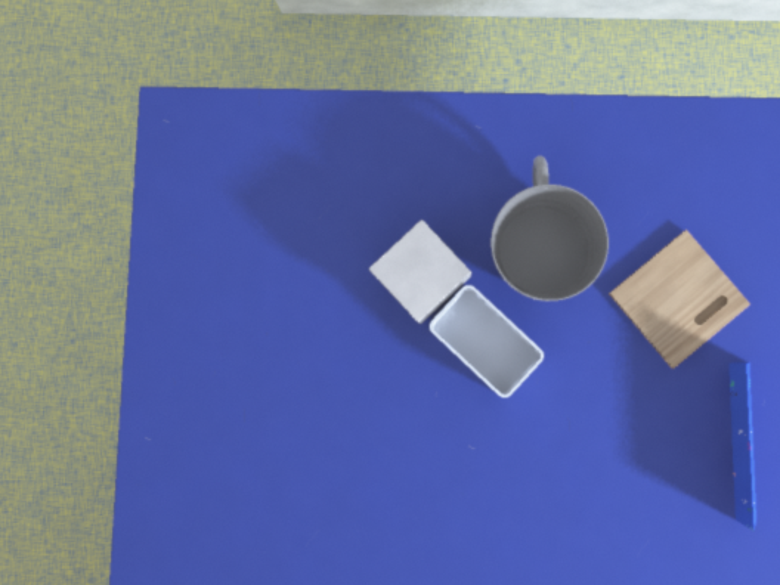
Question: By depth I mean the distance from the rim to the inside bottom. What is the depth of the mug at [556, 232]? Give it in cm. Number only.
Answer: 7.5

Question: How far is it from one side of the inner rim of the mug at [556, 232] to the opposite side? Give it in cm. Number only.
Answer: 9.4

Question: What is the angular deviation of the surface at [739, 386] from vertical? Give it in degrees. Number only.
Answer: 1

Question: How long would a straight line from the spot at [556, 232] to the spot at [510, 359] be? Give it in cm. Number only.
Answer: 12.1

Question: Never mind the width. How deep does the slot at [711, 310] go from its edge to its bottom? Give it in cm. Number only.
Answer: 0.7

